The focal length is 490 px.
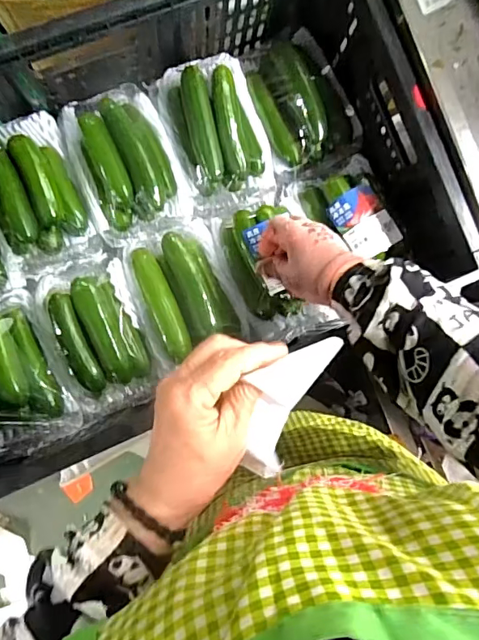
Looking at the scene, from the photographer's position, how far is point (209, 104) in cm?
55.2

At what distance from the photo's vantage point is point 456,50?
49.5 centimetres

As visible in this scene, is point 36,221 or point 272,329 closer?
point 36,221

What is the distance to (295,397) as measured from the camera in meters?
0.356

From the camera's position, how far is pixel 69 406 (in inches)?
21.94

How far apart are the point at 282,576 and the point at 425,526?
0.069 meters

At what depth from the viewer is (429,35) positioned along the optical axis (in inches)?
19.10

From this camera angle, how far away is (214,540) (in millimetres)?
257

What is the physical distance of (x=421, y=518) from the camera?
22.1 centimetres

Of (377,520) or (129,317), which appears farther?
(129,317)

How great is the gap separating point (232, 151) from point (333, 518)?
1.434ft

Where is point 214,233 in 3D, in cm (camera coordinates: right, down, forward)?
(-3.1, -10.5, 59.4)

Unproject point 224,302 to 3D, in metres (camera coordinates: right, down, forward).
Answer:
(-0.018, -0.021, 0.578)

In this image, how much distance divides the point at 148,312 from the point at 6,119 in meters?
0.276

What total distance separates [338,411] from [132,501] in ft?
3.281

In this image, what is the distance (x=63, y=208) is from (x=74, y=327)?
0.131m

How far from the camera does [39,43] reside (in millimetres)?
463

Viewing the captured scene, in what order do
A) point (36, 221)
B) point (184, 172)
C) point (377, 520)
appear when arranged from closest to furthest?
point (377, 520), point (36, 221), point (184, 172)

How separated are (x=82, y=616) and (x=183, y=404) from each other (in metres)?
0.137

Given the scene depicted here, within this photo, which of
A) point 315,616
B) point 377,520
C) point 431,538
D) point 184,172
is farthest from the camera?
point 184,172

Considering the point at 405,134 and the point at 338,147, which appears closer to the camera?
the point at 405,134

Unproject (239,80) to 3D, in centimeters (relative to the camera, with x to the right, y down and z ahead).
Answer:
(0.0, -28.9, 58.7)

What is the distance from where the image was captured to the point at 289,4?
1.965 feet
